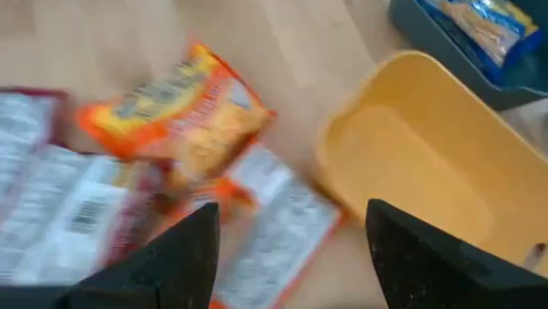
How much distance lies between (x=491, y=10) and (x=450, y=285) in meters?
0.427

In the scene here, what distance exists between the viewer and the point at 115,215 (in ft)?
0.792

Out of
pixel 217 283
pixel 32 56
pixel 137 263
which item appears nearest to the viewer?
pixel 137 263

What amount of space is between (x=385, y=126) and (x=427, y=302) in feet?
1.005

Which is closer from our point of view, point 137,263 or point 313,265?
point 137,263

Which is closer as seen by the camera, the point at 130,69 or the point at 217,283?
the point at 217,283

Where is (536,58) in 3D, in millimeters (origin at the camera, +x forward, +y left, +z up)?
(399, -302, 110)

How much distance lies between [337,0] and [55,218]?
0.366 meters

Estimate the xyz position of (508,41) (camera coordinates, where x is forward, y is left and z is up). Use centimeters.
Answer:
(38.5, -26.1, 12.5)

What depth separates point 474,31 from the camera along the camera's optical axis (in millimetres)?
380

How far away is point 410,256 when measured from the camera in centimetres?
8.0

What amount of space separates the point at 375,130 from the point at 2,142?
34.7 cm

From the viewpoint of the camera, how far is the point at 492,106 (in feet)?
1.194

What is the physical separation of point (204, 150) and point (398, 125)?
0.209 meters

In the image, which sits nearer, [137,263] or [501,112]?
[137,263]

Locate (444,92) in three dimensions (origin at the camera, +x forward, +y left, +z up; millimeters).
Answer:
(318, -158, 57)

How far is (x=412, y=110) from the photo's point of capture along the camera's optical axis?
0.355 meters

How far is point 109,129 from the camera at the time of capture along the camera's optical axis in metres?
0.288

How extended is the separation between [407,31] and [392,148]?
13.8 centimetres

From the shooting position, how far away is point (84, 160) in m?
0.270

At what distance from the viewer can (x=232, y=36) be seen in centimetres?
36.4

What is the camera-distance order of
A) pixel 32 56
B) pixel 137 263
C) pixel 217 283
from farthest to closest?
1. pixel 32 56
2. pixel 217 283
3. pixel 137 263

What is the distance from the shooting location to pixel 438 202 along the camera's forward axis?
34.1 centimetres
